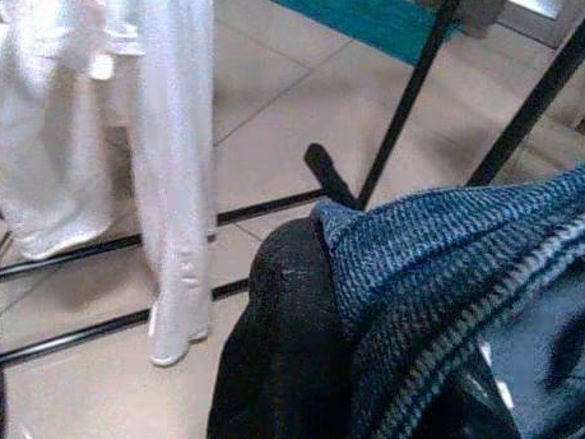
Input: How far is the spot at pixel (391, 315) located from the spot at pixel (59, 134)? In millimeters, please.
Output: 455 millimetres
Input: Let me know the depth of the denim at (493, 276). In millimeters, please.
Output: 59 millimetres
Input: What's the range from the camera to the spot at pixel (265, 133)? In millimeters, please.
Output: 1073 millimetres
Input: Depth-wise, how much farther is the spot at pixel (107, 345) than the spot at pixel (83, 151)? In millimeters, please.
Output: 286 millimetres
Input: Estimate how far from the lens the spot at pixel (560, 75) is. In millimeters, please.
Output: 608 millimetres
